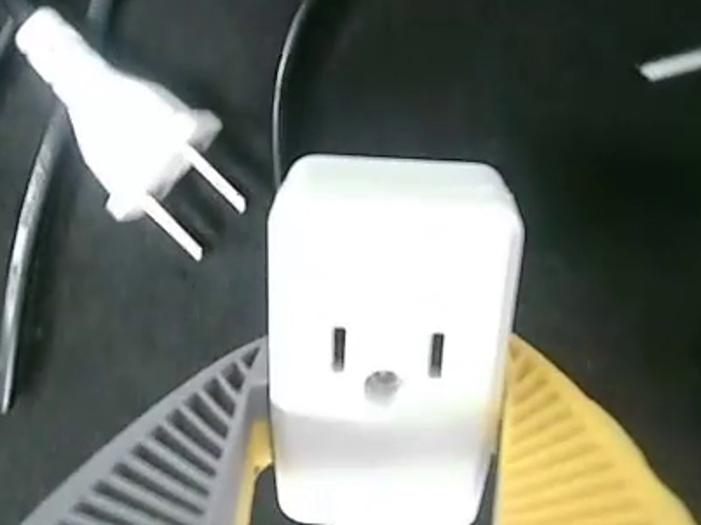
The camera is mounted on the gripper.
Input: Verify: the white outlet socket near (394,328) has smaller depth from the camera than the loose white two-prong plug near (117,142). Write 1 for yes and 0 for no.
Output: 1
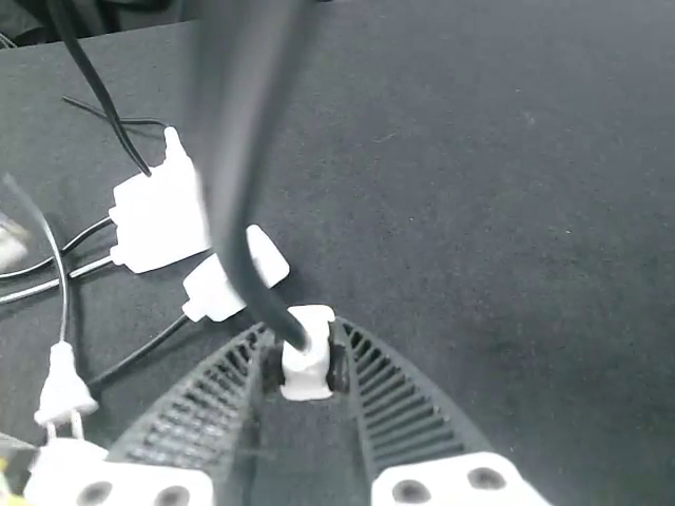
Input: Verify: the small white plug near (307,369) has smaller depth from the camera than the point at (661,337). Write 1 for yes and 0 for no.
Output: 1
